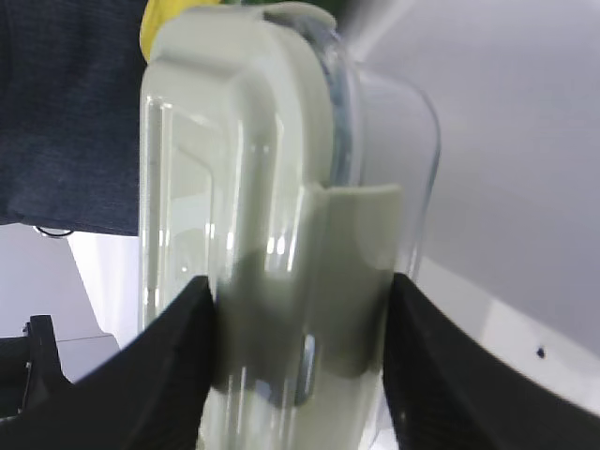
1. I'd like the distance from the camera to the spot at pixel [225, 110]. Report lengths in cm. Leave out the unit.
9.7
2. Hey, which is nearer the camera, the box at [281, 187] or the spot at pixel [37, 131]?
box at [281, 187]
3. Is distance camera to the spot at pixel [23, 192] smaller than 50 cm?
Yep.
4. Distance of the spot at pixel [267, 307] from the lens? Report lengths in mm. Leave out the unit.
98
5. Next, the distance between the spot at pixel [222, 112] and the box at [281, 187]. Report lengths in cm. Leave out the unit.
2.1
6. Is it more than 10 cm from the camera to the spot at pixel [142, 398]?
Nope.
